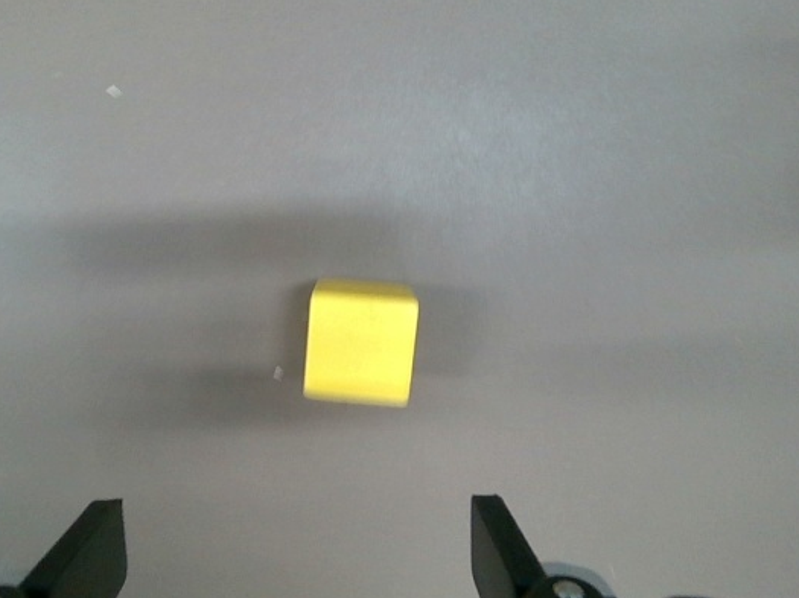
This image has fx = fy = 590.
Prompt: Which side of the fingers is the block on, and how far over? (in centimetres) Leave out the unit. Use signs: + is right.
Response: 2.3

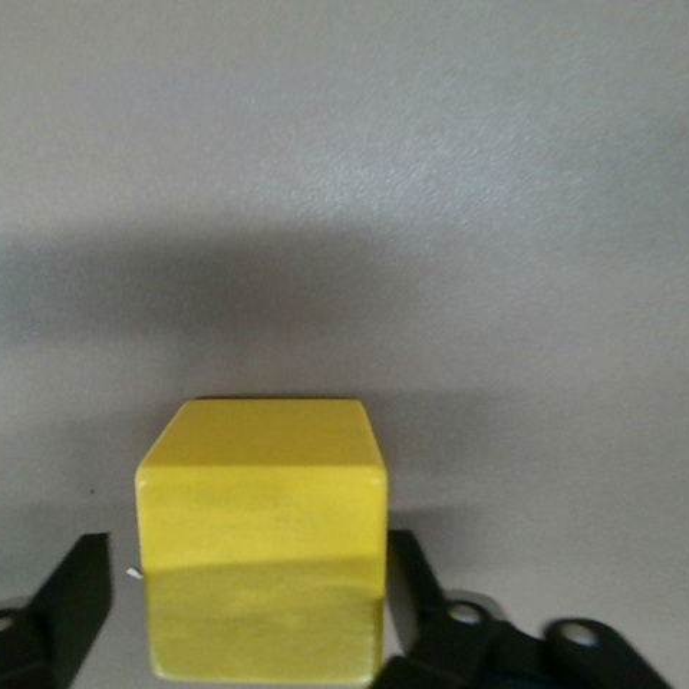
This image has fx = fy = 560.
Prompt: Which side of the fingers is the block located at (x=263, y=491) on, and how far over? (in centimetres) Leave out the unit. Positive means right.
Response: 0.6

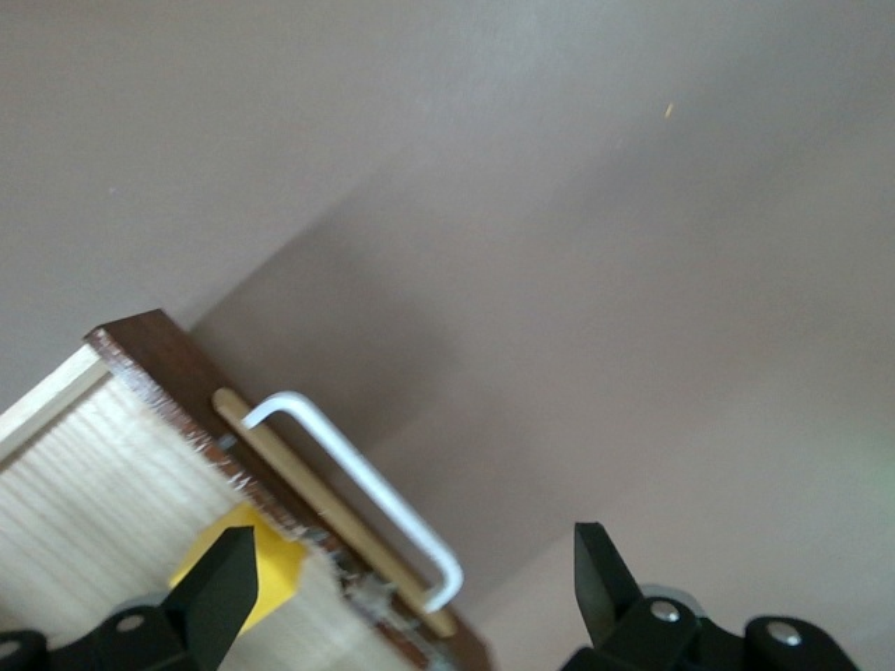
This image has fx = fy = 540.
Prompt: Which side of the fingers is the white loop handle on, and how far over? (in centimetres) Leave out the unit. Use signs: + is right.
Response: -7.4

